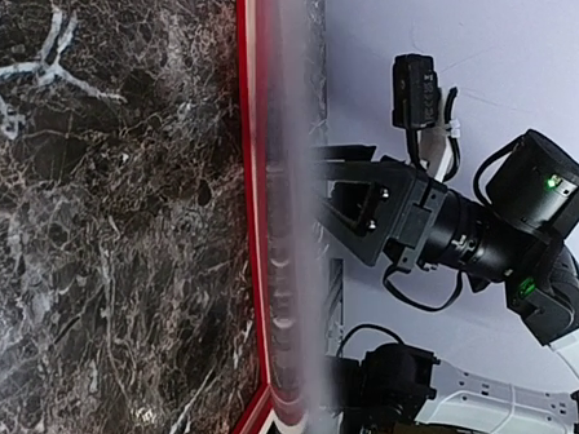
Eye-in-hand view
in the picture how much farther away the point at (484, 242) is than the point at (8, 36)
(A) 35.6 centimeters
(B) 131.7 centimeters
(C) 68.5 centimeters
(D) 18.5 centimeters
(D)
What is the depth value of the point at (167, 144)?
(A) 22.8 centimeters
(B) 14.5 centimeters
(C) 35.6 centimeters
(A)
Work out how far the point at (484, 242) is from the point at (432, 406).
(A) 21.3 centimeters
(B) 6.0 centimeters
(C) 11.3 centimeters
(A)
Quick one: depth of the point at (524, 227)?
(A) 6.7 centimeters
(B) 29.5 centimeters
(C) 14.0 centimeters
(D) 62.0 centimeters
(B)
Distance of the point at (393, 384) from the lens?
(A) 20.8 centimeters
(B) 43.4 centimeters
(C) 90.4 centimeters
(B)
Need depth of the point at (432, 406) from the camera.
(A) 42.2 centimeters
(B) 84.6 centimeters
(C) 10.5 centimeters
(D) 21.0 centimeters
(A)
